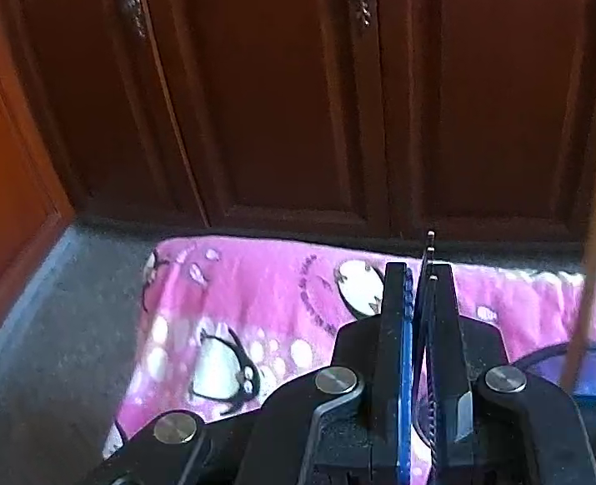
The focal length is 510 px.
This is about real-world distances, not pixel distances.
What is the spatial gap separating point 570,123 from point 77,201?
44.29 inches

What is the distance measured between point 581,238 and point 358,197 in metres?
0.462

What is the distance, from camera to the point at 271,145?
0.947 m

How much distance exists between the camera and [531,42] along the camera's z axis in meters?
0.675

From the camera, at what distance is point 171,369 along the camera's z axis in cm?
33.7

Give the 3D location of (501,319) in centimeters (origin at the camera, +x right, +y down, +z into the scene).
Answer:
(11.9, 4.9, 28.8)

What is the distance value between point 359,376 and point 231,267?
0.902 ft

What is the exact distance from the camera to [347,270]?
1.076ft

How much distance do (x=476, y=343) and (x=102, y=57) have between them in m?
0.968

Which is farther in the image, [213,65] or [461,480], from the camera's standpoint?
[213,65]

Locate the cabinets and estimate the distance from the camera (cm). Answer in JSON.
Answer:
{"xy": [269, 63], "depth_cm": 82.5}

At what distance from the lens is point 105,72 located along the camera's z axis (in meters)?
0.918

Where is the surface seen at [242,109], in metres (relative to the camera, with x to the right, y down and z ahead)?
(-0.104, -0.234, 0.905)

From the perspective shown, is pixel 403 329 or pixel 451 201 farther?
pixel 451 201

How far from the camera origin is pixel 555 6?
624mm

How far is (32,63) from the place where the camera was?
95.1cm

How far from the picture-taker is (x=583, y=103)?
721mm

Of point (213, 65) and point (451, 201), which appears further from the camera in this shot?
point (451, 201)
